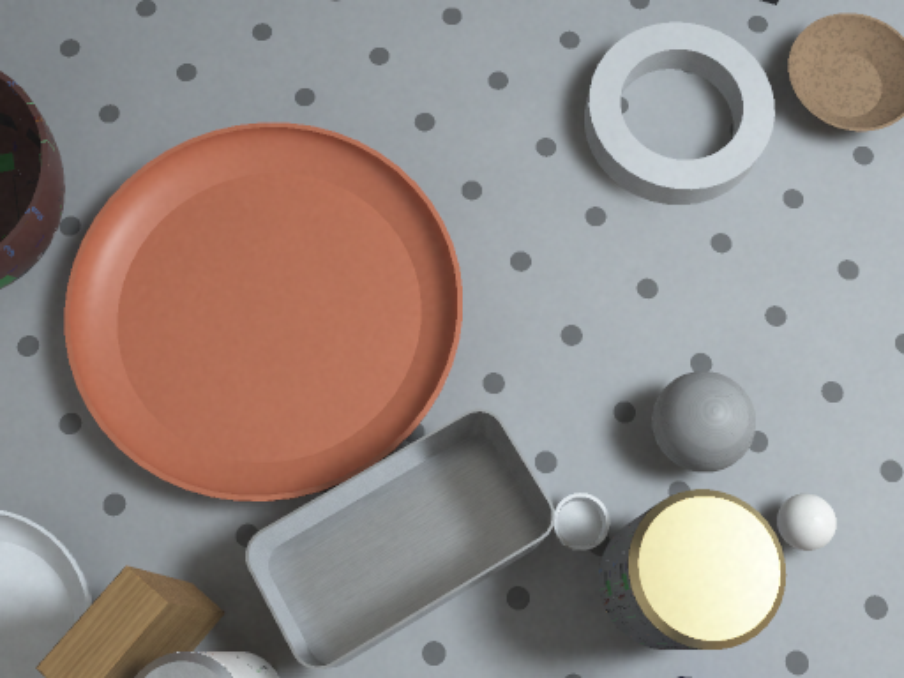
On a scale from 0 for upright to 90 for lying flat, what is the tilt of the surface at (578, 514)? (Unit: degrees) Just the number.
90
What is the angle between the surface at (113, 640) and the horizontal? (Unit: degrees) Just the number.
0
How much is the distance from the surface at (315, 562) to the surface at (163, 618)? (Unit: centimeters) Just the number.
13
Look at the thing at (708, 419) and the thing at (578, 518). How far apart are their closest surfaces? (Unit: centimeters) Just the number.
4
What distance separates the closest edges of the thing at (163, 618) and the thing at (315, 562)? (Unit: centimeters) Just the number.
3
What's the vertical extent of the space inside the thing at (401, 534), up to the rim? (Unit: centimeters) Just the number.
6
